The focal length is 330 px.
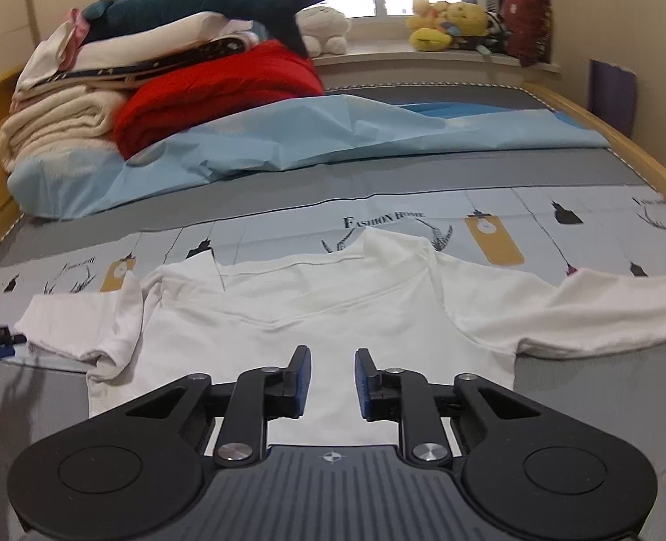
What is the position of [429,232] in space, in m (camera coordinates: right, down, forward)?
(0.139, -0.055, 0.462)

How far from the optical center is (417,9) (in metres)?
1.04

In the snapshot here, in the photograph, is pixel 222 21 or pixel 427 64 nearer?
pixel 222 21

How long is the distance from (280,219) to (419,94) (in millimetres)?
776

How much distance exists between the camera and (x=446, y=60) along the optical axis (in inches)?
40.25

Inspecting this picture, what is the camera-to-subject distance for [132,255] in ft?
1.75

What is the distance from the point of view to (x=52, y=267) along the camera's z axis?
56.4cm

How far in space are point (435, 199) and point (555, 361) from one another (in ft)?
1.08

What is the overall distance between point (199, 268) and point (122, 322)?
0.14m

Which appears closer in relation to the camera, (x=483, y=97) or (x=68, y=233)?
(x=68, y=233)

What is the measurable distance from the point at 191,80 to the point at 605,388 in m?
0.93

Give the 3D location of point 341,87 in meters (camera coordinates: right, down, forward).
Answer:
(0.030, -0.681, 1.102)

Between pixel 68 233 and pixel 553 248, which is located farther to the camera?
pixel 68 233

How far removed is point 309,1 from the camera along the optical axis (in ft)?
2.14

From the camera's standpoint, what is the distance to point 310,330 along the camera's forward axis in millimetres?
364

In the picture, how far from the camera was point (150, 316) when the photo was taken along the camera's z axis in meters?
0.41

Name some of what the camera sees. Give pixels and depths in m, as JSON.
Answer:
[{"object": "armpit", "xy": [115, 353], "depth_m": 0.353}, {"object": "shirt", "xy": [337, 318], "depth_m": 0.373}, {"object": "red blanket", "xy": [222, 87], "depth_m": 0.641}, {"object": "printed sheet", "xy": [536, 211], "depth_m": 0.470}]

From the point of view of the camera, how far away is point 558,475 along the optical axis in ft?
0.14
